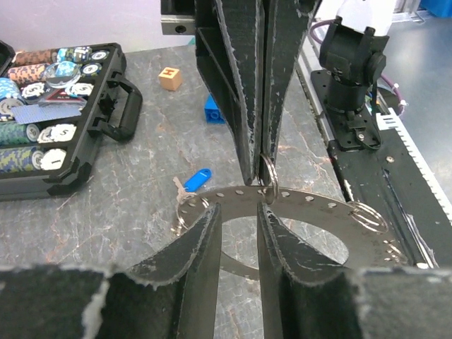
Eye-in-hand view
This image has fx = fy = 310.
Any idea how wide the wooden cube is in centimeters?
4.2
How far from the camera would you say the wooden cube is in centimeters?
57.0
